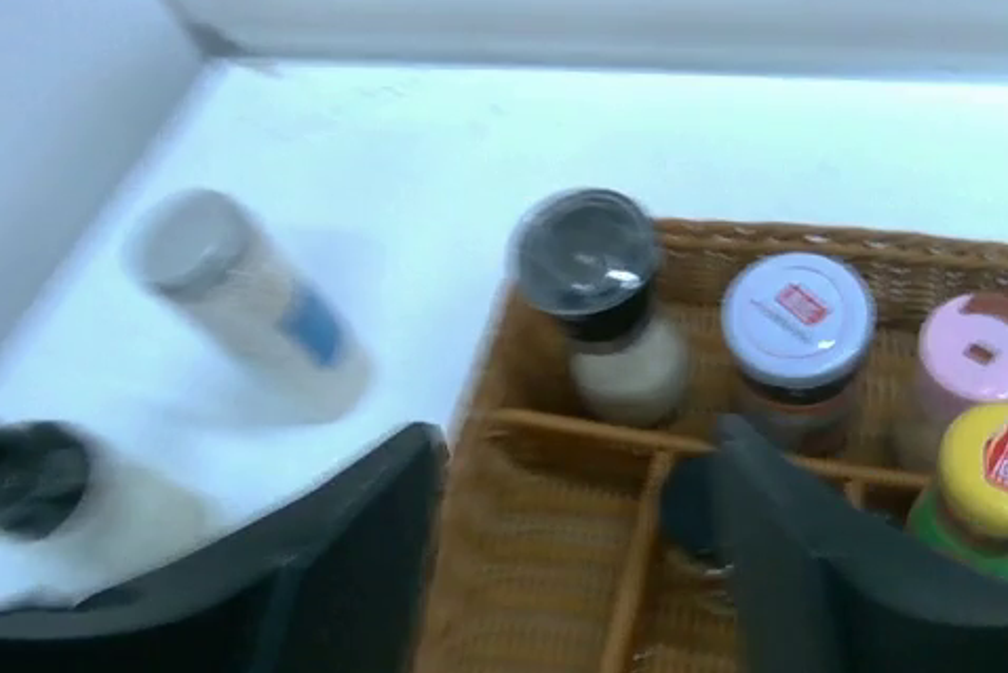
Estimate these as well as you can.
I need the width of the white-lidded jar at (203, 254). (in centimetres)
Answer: 5.5 centimeters
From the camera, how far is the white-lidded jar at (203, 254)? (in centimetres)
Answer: 39.0 centimeters
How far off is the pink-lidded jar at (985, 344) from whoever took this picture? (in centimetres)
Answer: 31.2 centimeters
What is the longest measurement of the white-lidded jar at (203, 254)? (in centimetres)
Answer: 15.3 centimeters
